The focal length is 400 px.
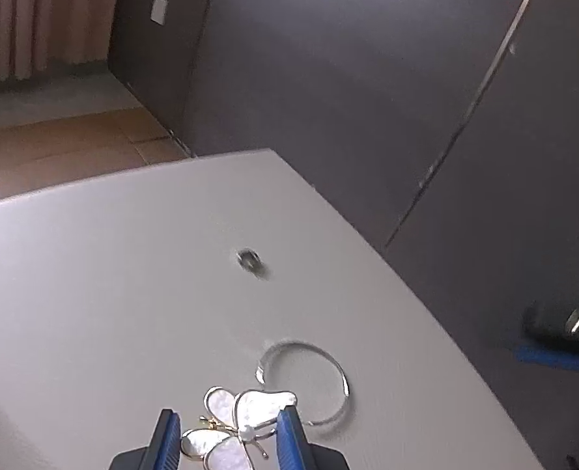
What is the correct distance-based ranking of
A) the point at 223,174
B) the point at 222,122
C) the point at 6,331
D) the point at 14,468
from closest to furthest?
the point at 14,468, the point at 6,331, the point at 223,174, the point at 222,122

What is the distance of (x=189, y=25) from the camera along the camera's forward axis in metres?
1.038

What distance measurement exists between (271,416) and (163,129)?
1.272 m

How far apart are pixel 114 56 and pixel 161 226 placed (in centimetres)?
153.8

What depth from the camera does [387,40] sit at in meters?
0.633

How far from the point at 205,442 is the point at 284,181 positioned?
10.11 inches

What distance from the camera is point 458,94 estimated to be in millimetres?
566

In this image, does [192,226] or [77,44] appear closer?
[192,226]

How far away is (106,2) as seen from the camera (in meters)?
1.267

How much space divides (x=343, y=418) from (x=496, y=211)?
1.599 ft

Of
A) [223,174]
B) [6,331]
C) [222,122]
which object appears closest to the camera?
[6,331]

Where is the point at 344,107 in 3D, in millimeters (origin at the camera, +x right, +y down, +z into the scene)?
(109, -246, 739)

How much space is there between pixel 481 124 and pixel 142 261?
537 mm

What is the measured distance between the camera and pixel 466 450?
204 millimetres

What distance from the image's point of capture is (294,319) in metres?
0.234

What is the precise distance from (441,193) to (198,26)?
31.72 inches

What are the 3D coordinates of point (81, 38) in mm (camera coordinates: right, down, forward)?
(-770, -831, 1305)

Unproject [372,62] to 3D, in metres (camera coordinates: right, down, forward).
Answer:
(0.155, -0.314, 0.668)

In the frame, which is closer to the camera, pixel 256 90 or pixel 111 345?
pixel 111 345

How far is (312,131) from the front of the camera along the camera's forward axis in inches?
31.86

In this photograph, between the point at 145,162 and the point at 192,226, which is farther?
the point at 145,162

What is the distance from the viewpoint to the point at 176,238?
9.90 inches

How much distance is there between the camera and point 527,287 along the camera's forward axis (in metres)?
0.538
